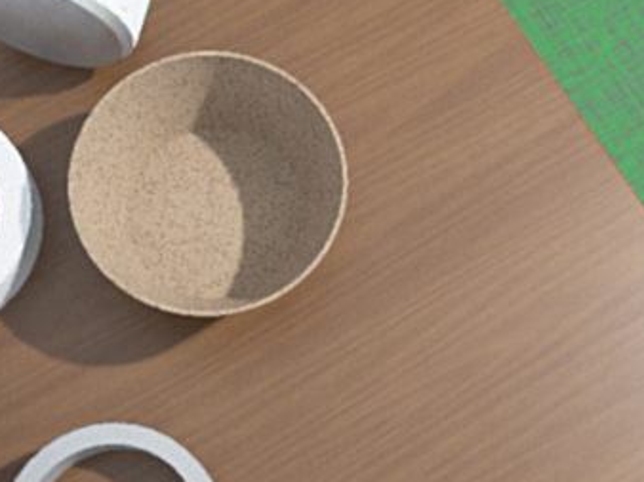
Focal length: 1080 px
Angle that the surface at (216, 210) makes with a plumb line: 90 degrees
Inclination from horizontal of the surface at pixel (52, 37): 90 degrees
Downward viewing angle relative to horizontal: 74 degrees
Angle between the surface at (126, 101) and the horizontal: 73 degrees
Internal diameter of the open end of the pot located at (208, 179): 11.5 cm
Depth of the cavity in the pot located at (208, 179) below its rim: 4.5 cm
